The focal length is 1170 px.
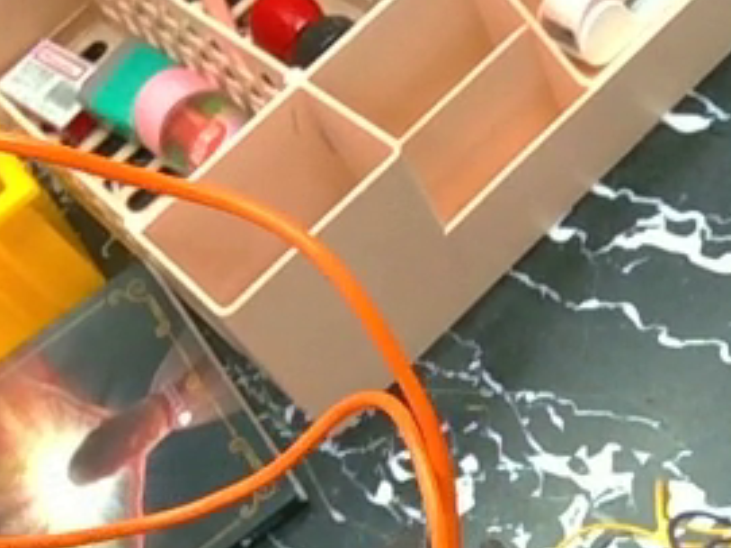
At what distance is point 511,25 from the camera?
1.522 feet

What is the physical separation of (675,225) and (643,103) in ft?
0.177

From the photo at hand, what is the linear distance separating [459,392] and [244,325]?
9.3cm

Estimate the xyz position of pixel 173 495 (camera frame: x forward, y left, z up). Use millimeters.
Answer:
(458, 74, -87)

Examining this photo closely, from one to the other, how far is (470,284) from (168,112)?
0.168m

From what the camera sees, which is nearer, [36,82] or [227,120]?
[227,120]

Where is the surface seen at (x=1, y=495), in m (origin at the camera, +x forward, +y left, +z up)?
(0.490, 0.150, -0.092)

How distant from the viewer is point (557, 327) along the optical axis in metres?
0.443

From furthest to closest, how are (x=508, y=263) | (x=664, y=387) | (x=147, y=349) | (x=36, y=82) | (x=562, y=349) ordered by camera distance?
(x=36, y=82), (x=147, y=349), (x=508, y=263), (x=562, y=349), (x=664, y=387)

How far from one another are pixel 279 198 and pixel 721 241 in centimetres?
17.0

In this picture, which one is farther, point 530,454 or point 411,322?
point 411,322

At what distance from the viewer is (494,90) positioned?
0.457m

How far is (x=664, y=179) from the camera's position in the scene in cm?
46.4

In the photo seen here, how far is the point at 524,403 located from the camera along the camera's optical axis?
429 mm

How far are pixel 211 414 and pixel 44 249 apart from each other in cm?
10.6

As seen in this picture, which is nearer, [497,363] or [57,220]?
[497,363]

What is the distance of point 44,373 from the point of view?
0.513m

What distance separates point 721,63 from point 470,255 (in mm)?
139

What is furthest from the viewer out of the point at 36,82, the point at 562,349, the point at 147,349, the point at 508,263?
the point at 36,82

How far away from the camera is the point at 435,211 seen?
0.427m

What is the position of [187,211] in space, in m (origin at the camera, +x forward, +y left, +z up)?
(0.441, 0.064, 0.022)

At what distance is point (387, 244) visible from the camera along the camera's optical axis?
0.420 metres

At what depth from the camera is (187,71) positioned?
0.551 metres
